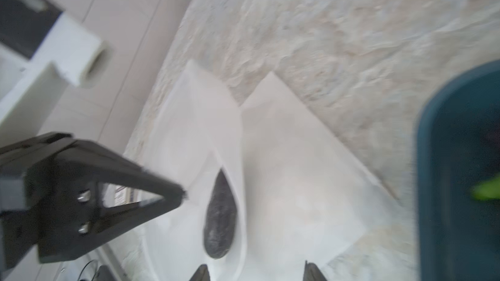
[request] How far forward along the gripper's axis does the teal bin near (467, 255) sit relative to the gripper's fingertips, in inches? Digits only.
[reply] 2.3
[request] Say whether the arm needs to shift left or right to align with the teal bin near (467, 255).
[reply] right
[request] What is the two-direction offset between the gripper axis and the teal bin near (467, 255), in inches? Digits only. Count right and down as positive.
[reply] (7.0, 2.3)
